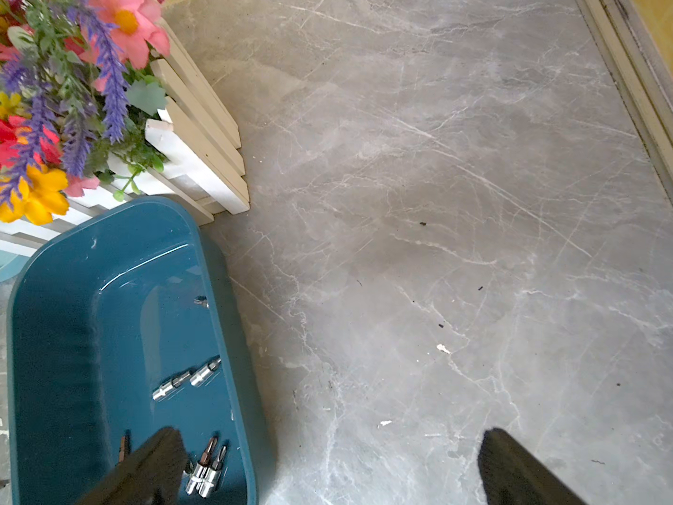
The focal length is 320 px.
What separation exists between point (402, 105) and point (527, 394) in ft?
0.81

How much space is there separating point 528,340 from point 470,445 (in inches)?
3.25

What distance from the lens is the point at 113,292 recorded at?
0.30m

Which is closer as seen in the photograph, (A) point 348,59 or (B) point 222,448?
(B) point 222,448

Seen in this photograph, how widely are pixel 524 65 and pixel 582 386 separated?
10.02 inches

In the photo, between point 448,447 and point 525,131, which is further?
point 525,131

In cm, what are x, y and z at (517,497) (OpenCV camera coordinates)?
(4.3, 5.4, 7.6)

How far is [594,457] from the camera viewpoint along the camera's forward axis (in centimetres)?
21.4

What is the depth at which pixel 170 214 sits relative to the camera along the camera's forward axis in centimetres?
25.3

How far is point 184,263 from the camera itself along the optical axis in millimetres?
295

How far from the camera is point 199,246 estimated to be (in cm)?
22.6

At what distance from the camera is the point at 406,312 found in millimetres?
258

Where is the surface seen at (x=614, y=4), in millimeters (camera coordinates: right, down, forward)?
(247, -206, 298)

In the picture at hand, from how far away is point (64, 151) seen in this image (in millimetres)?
159

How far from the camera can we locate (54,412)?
241mm

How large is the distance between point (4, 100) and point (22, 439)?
216 mm

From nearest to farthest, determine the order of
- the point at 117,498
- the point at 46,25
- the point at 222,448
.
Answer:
the point at 117,498 → the point at 46,25 → the point at 222,448

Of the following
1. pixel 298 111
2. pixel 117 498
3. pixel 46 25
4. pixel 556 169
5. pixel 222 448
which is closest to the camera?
pixel 117 498

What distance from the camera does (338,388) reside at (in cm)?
25.0

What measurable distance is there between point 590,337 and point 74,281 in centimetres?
42.3

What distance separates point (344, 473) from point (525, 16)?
15.90 inches

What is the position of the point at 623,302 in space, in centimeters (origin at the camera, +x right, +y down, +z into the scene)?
(20.6, 3.4, 23.6)

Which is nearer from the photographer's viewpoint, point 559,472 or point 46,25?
point 46,25
